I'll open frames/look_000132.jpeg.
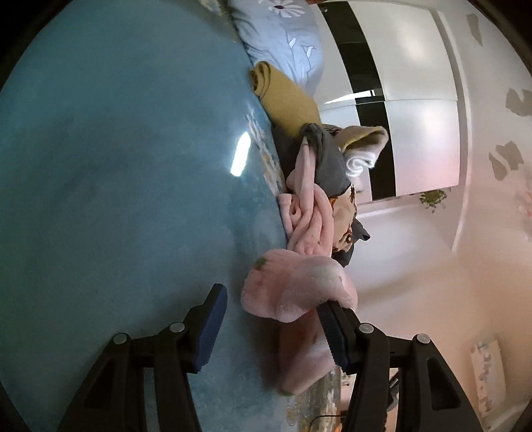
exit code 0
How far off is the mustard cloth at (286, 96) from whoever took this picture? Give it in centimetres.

41.2 cm

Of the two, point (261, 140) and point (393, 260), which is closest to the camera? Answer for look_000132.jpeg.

point (261, 140)

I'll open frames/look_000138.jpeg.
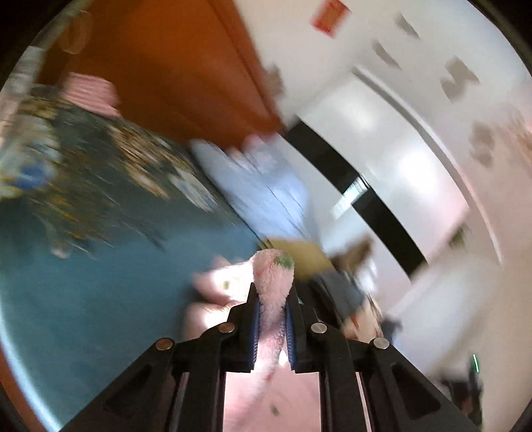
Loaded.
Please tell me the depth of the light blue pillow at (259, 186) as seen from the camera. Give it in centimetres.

101.6 cm

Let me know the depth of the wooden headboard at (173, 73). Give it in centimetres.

49.2 cm

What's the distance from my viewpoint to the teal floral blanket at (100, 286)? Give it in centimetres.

14.6 cm

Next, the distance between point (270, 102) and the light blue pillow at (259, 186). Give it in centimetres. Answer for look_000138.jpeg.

66.0 cm

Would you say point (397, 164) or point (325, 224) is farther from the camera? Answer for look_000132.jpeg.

point (397, 164)

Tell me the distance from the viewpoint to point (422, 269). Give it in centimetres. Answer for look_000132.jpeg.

226.9 cm

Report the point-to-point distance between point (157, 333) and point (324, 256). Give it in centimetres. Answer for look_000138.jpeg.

66.6 cm

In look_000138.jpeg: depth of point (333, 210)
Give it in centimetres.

188.3 cm

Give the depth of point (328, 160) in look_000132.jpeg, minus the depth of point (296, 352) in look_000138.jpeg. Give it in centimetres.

37.1 cm

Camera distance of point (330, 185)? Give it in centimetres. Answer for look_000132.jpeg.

42.8 cm

